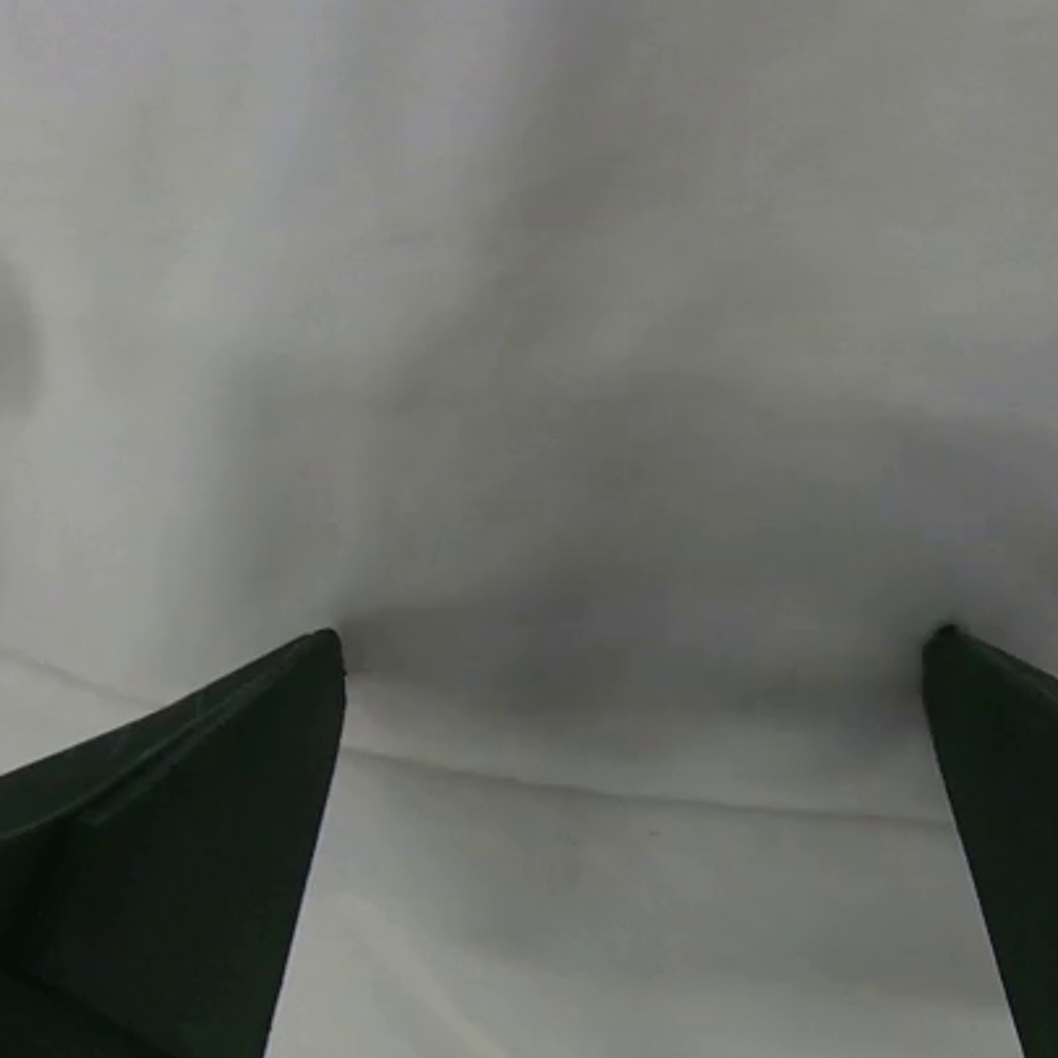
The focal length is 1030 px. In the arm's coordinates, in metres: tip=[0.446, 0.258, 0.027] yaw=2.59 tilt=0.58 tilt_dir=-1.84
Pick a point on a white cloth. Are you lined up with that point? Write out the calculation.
White cloth: at (638, 306)
Going straight down, the gripper lands at: (656, 628)
Error right in the picture ≈ -0.002 m
Error up in the picture ≈ 0.049 m
Picture right, in the arm's axes = (cos(yaw), sin(yaw)) = (cos(2.59), sin(2.59)) = (-0.852, 0.524)
Picture up, in the arm's axes = (-sin(yaw), cos(yaw)) = (-0.524, -0.852)
Move = error right × picture right + error up × picture up = -0.002 × (-0.852, 0.524) + 0.049 × (-0.524, -0.852) = (-0.024, -0.043) m
Target = tip + move = (0.446, 0.258) + (-0.024, -0.043) = (0.422, 0.215) m
Length of the move = √((-0.024)² + (-0.043)²) = 0.049 m
Lined up (within 0.02 m)? 0.049 ≥ 0.02, so no
